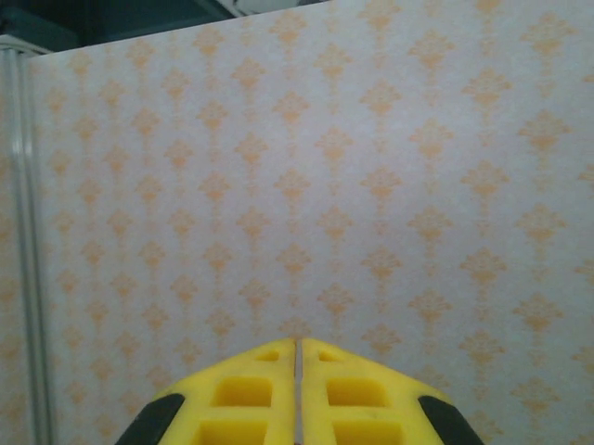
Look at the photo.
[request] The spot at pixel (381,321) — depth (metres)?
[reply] 0.564 metres
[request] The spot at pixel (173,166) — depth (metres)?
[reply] 0.659 metres
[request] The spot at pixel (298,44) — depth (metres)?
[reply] 0.569 metres
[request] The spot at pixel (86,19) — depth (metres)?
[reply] 3.644 metres
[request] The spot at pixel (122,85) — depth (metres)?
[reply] 0.676 metres
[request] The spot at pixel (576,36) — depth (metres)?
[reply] 0.458 metres
